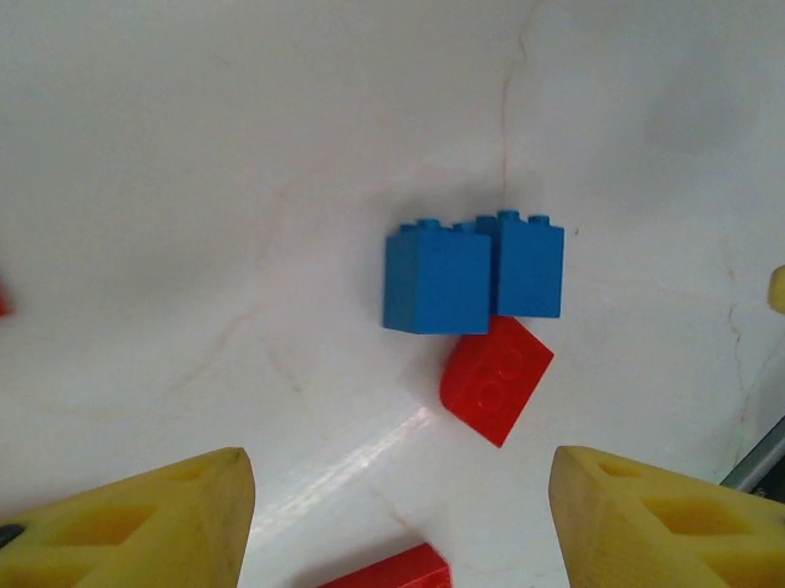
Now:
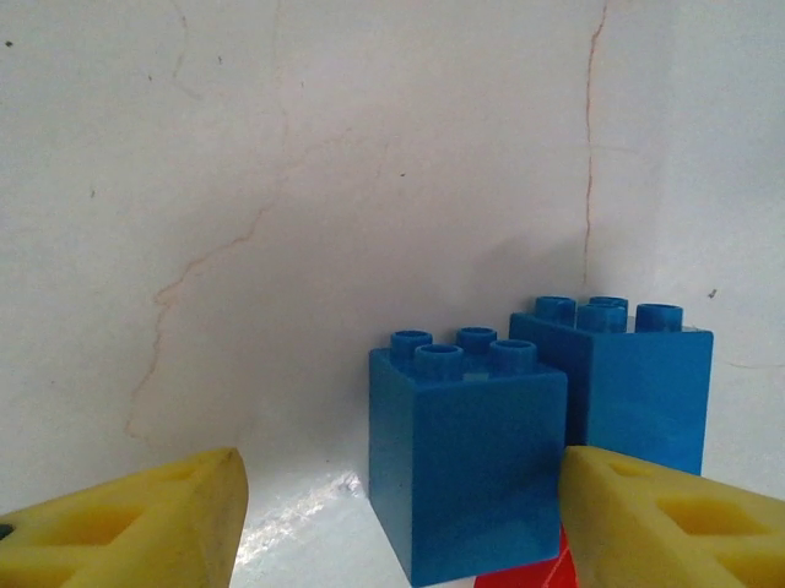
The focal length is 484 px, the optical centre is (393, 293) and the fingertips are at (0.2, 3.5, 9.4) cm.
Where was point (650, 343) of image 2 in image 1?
[532, 229]
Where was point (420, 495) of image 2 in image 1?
[419, 287]
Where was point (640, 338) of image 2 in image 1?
[527, 225]
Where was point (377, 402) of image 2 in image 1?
[391, 264]
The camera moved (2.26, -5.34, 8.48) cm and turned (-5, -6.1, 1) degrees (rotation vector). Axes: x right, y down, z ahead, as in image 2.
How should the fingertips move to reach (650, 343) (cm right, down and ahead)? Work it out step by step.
In image 1: (532, 229)
Lens distortion: small
With the camera's turn undone = (532, 229) rotated by (5, 6.1, -1) degrees = (591, 179)
Shift in y = 179 − 343 = -164 px
Pixels from centre = 179 − 293 = -114 px
Depth = (focal length × move down − pixels from centre × move ahead) ÷ shift = (484 × (-5.34) − (-114) × 8.48) ÷ (-164) = (-2584.56 − (-966.72)) ÷ (-164) = -1617.84 ÷ (-164) = 9.9 cm
Right of the camera = (x − centre x) × depth ÷ focal length = (650 − 393) × 9.9 ÷ 484 = 5.3 cm
Down from the camera = (y − centre y) × depth ÷ focal length = (343 − 293) × 9.9 ÷ 484 = 1.0 cm
From the fingertips = (right, down, depth) − fingertips = (5.3, 1.0, 9.9) − (0.2, 3.5, 9.4) = (5.1, -2.5, 0.5) cm
Between the fingers? no
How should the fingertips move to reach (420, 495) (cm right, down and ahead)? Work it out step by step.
In image 1: (419, 287)
Lens distortion: small
With the camera's turn undone = (419, 287) rotated by (5, 6.1, -1) degrees = (471, 243)
Shift in y = 243 − 495 = -252 px
Pixels from centre = 243 − 293 = -50 px
Depth = (focal length × move down − pixels from centre × move ahead) ÷ shift = (484 × (-5.34) − (-50) × 8.48) ÷ (-252) = (-2584.56 − (-424)) ÷ (-252) = -2160.56 ÷ (-252) = 8.6 cm
Right of the camera = (x − centre x) × depth ÷ focal length = (420 − 393) × 8.6 ÷ 484 = 0.5 cm
Down from the camera = (y − centre y) × depth ÷ focal length = (495 − 293) × 8.6 ÷ 484 = 3.6 cm
From the fingertips = (right, down, depth) − fingertips = (0.5, 3.6, 8.6) − (0.2, 3.5, 9.4) = (0.3, 0.1, -0.8) cm
Between the fingers? yes
